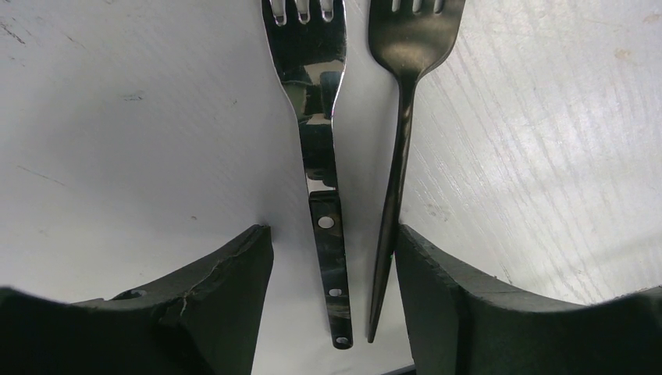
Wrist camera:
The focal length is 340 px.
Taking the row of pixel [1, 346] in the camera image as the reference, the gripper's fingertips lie above it.
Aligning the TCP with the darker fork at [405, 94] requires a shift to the right.
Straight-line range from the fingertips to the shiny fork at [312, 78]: 6.8 cm.
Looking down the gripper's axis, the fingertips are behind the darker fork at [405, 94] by 1.4 cm.
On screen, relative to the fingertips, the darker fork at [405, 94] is higher.
